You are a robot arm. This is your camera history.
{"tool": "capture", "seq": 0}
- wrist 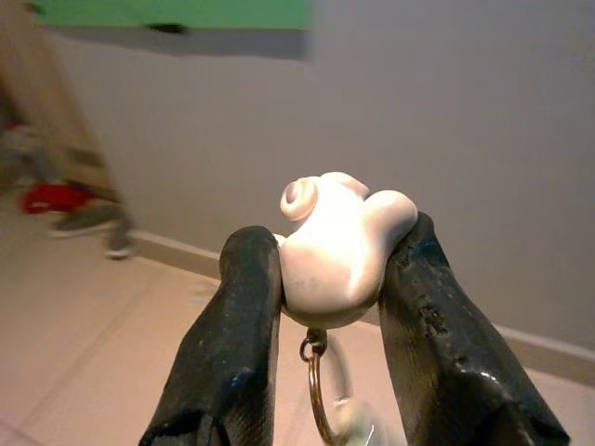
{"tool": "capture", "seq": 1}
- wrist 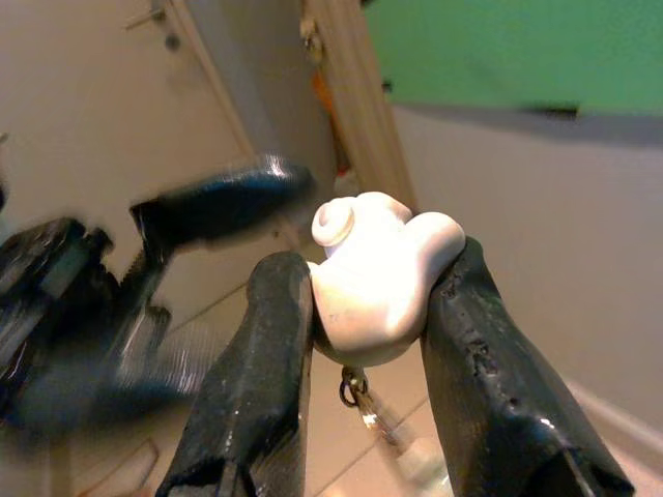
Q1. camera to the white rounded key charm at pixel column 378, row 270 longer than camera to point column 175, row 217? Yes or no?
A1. no

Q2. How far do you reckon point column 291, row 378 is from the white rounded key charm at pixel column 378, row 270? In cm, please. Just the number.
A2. 3.2

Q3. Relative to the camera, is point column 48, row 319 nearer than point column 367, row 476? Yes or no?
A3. yes

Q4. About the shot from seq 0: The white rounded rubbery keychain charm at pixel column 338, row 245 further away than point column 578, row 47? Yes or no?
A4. no

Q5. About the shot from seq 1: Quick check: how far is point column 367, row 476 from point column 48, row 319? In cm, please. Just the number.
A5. 90.9

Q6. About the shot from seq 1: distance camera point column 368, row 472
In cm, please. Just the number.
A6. 89.4

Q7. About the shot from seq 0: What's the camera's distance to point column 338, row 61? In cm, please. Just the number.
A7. 56.9

